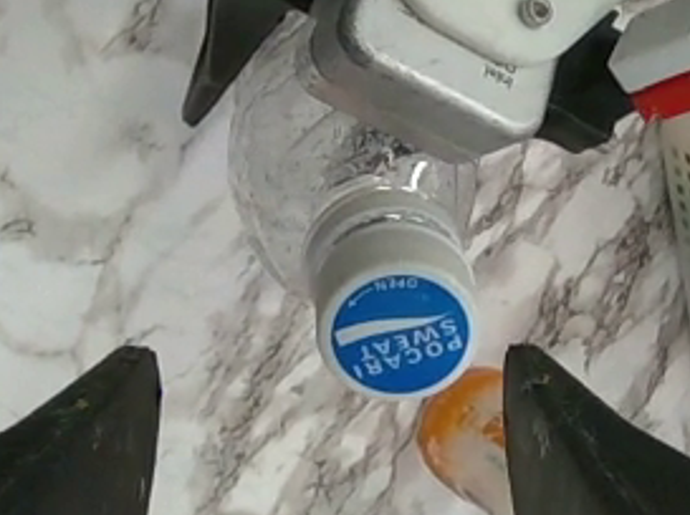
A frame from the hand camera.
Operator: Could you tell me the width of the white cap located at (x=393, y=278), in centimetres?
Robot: 2.8 cm.
